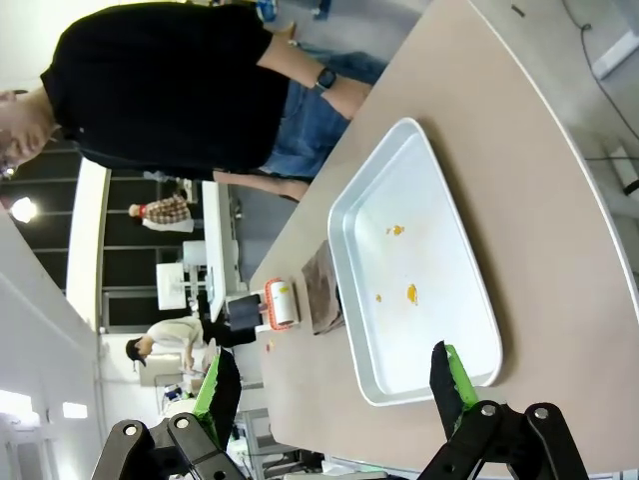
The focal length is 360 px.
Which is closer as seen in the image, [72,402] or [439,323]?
[439,323]

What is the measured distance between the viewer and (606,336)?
235 mm

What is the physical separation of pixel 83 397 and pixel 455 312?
16.373ft

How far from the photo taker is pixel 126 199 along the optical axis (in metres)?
5.584

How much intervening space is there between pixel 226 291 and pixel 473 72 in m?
1.846

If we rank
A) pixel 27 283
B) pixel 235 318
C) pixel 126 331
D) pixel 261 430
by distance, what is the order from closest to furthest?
pixel 235 318
pixel 261 430
pixel 27 283
pixel 126 331

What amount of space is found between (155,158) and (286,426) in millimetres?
843

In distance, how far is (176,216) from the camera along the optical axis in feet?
15.796

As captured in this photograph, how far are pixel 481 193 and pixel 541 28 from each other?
0.992 meters

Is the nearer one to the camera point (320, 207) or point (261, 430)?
point (320, 207)

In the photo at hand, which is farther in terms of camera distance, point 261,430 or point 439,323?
point 261,430

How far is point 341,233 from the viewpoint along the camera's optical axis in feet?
2.189

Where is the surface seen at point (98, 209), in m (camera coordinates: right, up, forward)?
(-3.652, 0.624, 5.248)

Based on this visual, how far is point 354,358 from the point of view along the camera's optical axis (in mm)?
583

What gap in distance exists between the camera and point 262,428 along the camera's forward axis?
7.783ft

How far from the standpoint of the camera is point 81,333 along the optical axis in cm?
410.3

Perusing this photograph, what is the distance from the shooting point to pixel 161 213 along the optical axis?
15.556 feet

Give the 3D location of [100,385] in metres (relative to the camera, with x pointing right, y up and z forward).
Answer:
(-3.307, -2.081, 4.539)

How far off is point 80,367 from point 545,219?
16.815 ft

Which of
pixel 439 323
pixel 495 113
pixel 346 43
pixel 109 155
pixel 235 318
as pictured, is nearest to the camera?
pixel 495 113

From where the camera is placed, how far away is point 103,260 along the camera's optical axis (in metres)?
5.180

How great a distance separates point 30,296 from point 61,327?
95.6 centimetres

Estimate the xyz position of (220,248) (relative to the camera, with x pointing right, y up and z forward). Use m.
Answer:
(-0.596, -0.007, 2.139)
